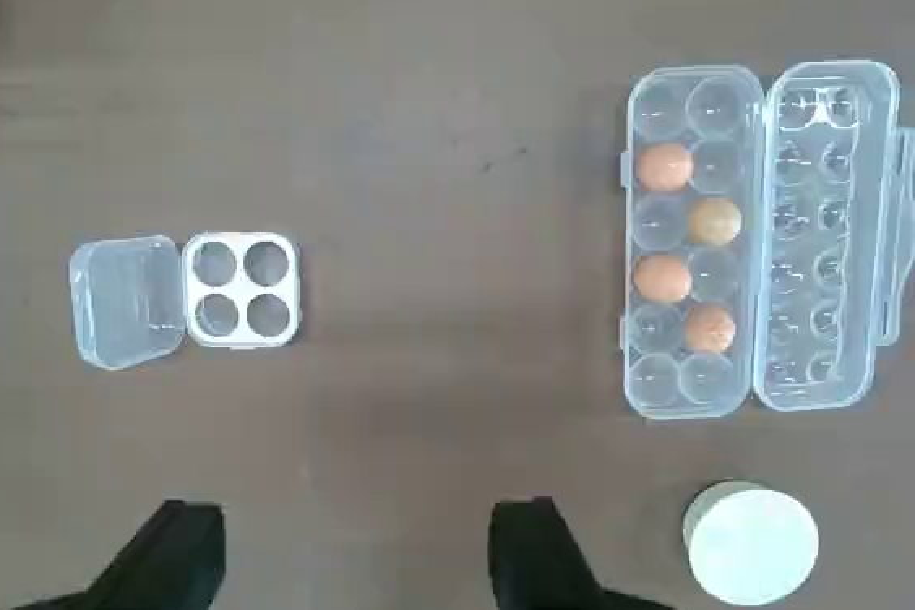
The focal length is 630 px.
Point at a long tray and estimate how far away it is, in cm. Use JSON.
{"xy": [690, 244], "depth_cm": 54.2}
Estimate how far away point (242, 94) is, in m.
0.548
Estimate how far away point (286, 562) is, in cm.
63.8
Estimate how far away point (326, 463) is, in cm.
61.5
